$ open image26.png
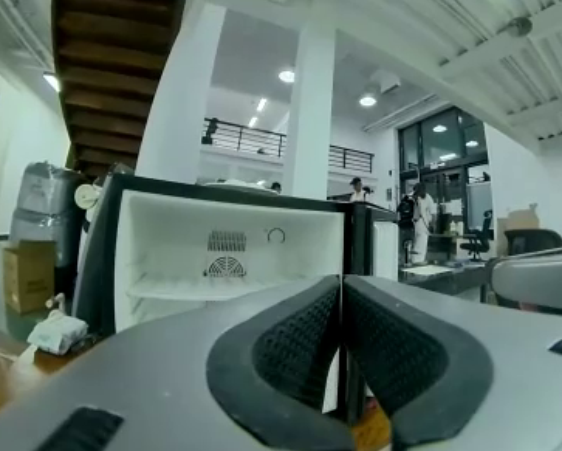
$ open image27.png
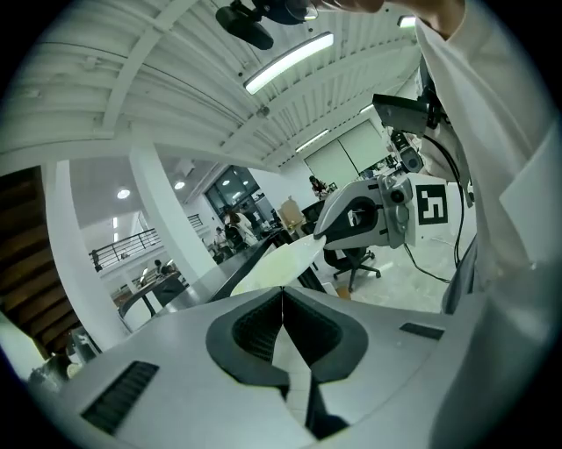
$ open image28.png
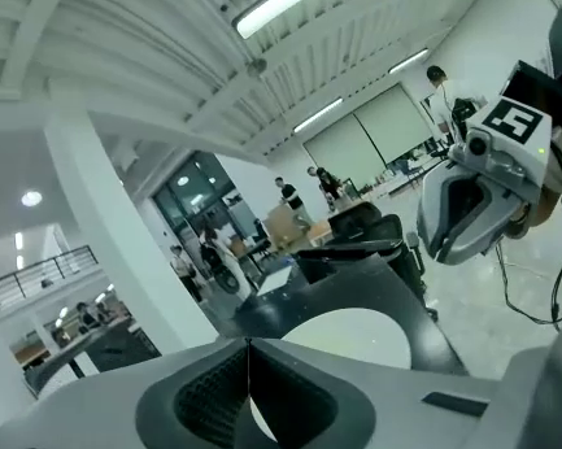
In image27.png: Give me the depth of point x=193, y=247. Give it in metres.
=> About 0.95 m
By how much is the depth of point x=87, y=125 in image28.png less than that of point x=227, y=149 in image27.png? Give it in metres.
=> 1.36 m
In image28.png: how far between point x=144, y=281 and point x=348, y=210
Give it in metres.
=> About 1.15 m
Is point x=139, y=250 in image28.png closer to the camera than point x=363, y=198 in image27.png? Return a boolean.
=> False
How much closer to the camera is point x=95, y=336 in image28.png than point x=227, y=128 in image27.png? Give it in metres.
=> 1.18 m
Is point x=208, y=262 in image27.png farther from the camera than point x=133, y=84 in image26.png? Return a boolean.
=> False
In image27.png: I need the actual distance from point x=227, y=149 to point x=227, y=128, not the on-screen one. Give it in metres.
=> About 0.39 m
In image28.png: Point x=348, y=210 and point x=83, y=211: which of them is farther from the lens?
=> Point x=348, y=210
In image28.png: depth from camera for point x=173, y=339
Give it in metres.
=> About 0.72 m
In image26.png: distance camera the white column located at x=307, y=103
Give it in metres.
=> About 1.30 m
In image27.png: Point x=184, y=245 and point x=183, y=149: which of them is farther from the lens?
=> Point x=183, y=149
